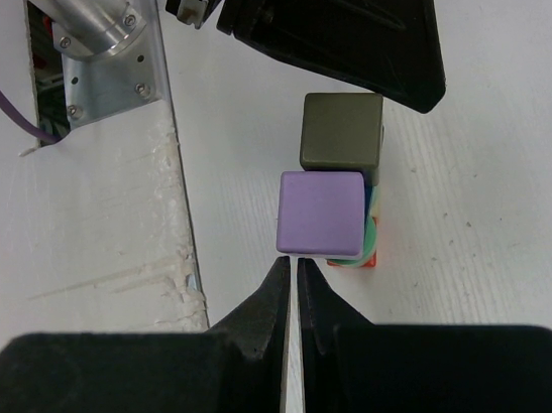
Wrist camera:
Which is nearer in depth, point column 243, row 239 or point column 61, row 177?
A) point column 61, row 177 B) point column 243, row 239
-> B)
